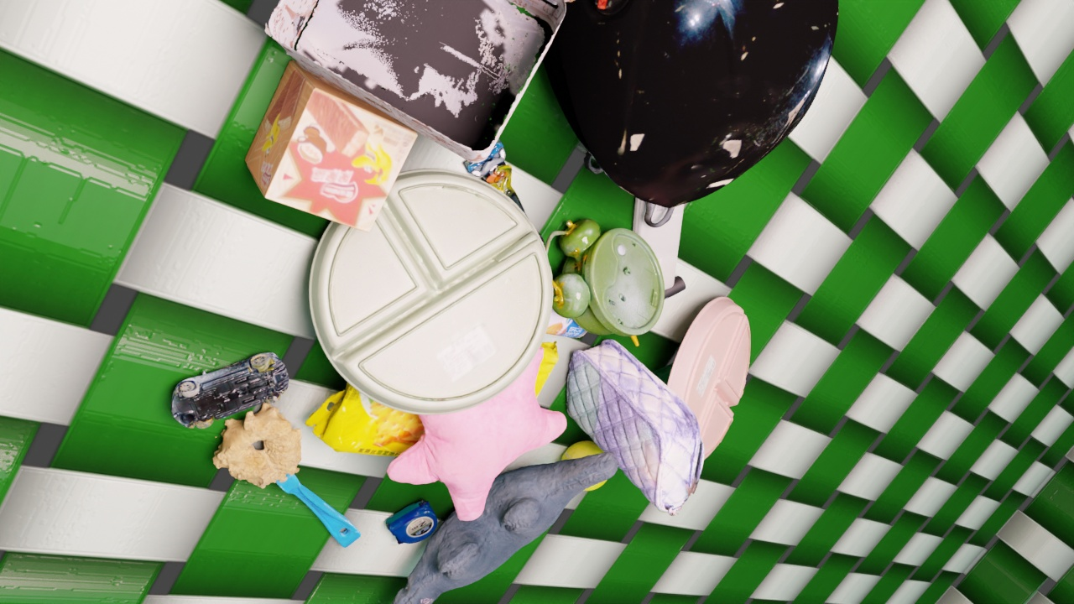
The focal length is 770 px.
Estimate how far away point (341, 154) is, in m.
0.584
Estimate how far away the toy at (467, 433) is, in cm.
77.2
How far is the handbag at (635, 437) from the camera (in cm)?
90.6
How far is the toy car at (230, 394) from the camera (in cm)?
71.6
